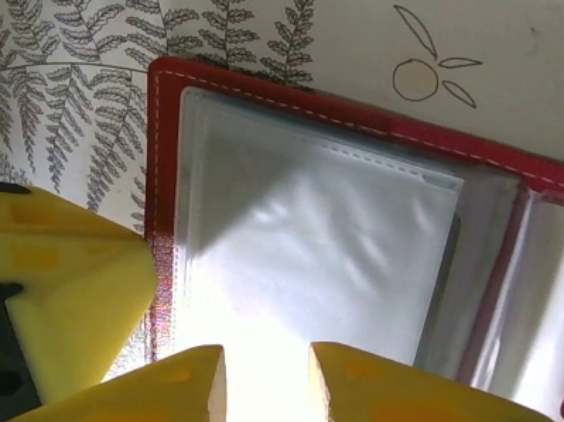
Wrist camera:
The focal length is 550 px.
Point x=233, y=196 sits 11.9 cm from the camera.
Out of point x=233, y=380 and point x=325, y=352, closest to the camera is point x=325, y=352.
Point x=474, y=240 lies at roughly 9.6 cm from the camera.
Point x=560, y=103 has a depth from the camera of 8.9 cm.
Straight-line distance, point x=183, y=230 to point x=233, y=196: 2.3 cm.
